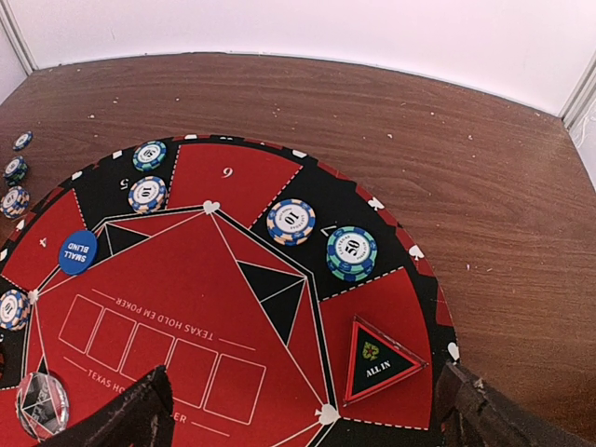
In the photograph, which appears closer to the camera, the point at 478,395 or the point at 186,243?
the point at 478,395

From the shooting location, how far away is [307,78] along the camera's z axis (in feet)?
1.35

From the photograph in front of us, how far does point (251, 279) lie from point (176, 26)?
0.47 metres

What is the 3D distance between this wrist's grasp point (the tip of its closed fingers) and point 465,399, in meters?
0.05

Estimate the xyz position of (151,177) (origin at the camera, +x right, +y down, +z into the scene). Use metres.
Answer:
(-0.152, -0.044, 0.292)

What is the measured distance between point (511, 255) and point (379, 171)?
16.2cm

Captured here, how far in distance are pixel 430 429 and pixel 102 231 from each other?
13.14 inches

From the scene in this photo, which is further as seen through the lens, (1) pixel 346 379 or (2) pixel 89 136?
(2) pixel 89 136

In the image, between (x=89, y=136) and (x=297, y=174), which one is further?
(x=89, y=136)

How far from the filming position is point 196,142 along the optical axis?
13.14 inches

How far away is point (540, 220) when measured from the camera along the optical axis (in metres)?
0.29

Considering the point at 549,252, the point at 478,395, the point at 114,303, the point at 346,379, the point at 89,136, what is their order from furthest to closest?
1. the point at 89,136
2. the point at 549,252
3. the point at 114,303
4. the point at 346,379
5. the point at 478,395

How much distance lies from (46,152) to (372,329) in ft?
1.53

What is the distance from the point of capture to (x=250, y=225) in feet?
0.90

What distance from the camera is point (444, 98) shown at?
40.1 centimetres

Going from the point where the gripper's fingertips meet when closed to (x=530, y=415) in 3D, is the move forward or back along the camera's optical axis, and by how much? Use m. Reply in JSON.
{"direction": "back", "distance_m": 0.039}

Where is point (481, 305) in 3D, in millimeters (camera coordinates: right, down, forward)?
(156, 74, 238)

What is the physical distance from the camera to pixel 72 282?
0.781 feet

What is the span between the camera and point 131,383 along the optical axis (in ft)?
0.65

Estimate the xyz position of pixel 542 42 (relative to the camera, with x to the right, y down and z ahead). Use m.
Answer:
(0.379, -0.282, 0.343)

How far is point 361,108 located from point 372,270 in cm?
21.9

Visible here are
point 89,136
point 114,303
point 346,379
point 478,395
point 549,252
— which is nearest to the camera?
point 478,395

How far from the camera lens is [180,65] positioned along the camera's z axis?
43.7 cm

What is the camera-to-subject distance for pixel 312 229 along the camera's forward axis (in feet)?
0.88

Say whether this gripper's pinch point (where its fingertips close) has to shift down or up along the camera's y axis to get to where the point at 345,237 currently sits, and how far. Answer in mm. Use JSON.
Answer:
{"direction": "up", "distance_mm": 41}

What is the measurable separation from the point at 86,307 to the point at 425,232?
31.5cm

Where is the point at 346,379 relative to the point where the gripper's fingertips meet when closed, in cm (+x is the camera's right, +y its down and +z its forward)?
(3.0, 5.9, 11.4)
